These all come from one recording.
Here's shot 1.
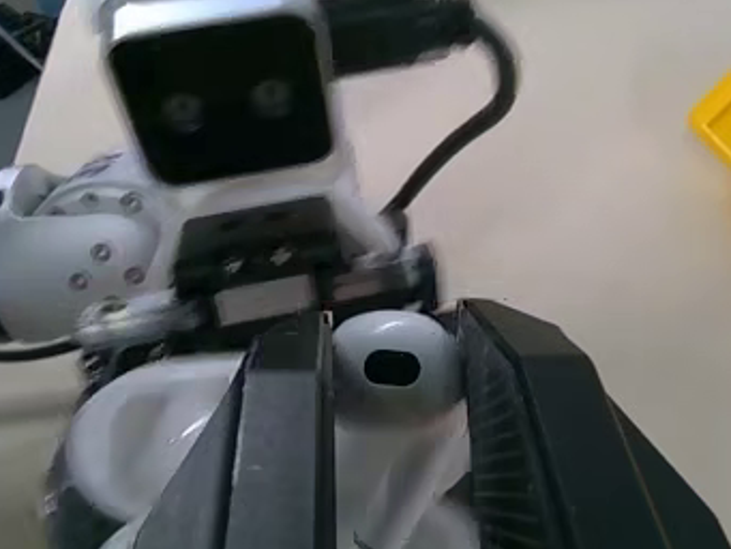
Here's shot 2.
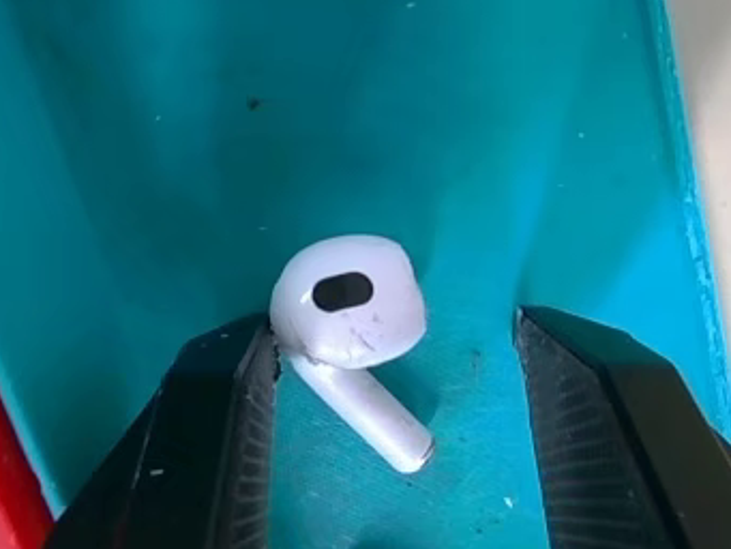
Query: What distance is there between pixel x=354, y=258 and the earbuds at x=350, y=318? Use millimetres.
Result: 7
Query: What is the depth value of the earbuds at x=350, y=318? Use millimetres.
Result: 83
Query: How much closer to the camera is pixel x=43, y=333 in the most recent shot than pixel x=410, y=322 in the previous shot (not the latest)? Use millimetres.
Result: 23
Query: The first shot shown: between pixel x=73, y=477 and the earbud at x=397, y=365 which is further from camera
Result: pixel x=73, y=477
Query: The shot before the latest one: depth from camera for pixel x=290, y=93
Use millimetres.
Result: 158
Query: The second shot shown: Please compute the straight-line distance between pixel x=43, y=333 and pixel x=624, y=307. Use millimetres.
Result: 68
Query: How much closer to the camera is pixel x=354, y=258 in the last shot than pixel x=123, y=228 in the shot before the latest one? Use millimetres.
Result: 154
